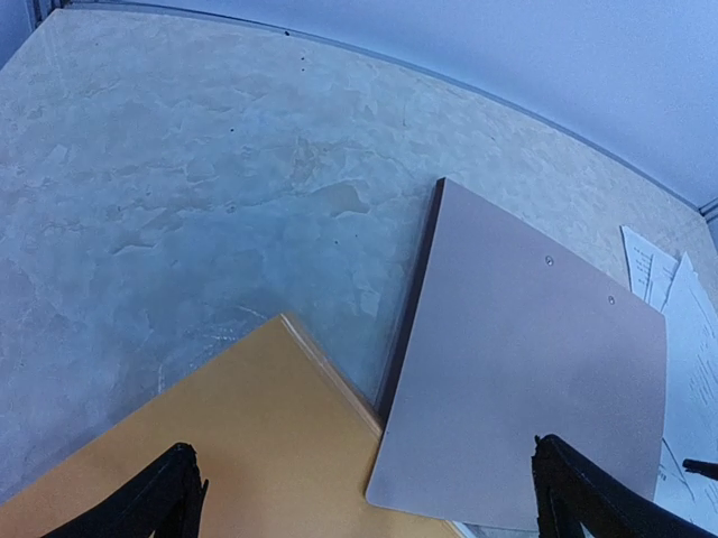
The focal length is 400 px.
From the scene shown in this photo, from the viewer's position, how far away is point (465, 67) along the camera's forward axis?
1.392 feet

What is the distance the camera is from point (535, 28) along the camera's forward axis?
1.183 ft

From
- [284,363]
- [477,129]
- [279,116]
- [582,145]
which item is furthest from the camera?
[582,145]

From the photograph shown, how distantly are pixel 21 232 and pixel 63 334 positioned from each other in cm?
7.9

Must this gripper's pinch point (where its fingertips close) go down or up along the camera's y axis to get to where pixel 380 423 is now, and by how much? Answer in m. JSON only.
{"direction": "down", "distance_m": 0.034}

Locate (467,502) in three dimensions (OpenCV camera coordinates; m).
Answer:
(0.064, 0.140, 0.204)

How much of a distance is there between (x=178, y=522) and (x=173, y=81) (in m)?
0.313

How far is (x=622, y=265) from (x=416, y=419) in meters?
0.331

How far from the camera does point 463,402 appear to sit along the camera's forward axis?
0.232m

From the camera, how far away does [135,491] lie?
2.62 inches

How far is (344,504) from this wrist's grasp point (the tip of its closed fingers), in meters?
0.113

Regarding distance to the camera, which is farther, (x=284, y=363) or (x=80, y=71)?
(x=80, y=71)

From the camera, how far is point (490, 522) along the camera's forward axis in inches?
7.95

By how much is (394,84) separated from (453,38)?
110mm

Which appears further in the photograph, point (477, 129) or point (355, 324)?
point (477, 129)

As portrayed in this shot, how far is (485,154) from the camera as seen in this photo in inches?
14.44

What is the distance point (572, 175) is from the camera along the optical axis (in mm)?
416

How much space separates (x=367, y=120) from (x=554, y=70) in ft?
0.912

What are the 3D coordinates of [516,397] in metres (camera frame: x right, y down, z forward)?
(0.108, 0.088, 0.249)

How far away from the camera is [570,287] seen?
0.312 metres

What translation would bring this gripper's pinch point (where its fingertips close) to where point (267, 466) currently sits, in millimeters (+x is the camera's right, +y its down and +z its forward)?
(-47, 47, 82)

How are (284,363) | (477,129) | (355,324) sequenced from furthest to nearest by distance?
1. (477,129)
2. (355,324)
3. (284,363)

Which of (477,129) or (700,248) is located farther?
(700,248)

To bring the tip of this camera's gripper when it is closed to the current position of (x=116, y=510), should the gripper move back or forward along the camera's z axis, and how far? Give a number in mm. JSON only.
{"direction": "back", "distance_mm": 35}

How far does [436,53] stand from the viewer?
0.409 metres

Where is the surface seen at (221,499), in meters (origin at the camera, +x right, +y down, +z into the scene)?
(-0.067, 0.111, 0.162)

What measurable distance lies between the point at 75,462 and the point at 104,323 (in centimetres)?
8.1
